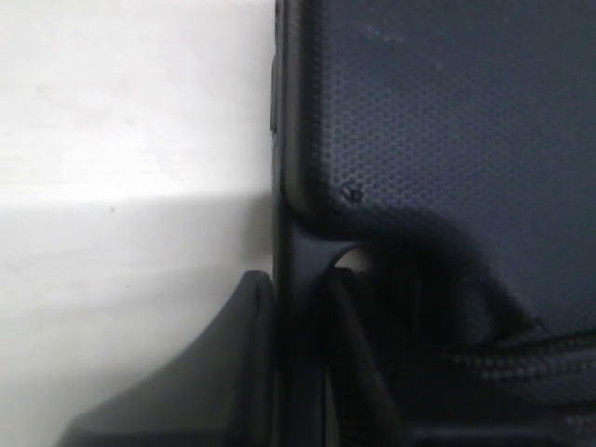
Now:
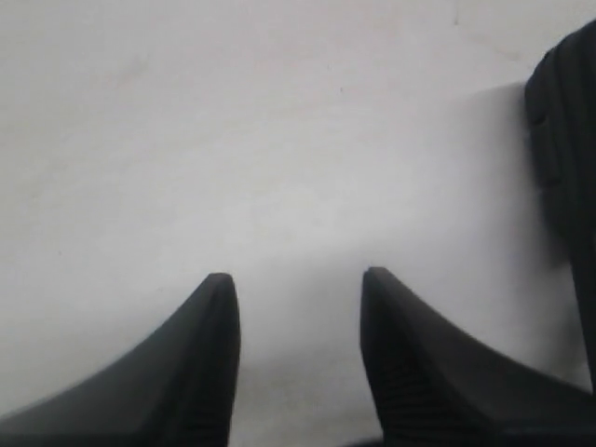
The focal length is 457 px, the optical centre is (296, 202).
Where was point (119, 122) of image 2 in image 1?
out of view
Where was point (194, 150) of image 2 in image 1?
out of view
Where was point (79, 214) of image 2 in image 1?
out of view
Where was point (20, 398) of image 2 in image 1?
out of view
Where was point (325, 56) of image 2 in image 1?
out of view
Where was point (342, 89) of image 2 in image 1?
out of view
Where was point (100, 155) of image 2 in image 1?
out of view
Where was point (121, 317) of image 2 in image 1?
out of view
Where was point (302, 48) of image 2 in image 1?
out of view
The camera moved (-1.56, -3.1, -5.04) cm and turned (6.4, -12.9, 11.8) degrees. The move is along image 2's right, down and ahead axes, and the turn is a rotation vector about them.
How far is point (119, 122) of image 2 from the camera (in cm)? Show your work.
Same point in image 1: out of view, so can't triangulate
Estimated depth ≈ 24.0 cm
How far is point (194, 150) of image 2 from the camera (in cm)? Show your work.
Same point in image 1: out of view, so can't triangulate
Estimated depth ≈ 23.3 cm
